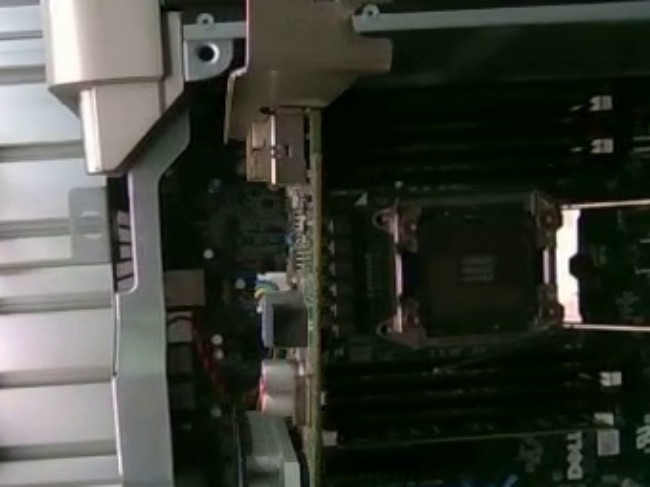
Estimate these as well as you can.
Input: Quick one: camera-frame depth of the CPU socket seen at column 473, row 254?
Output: 37.9 centimeters
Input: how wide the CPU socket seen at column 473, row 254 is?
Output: 8.1 centimeters
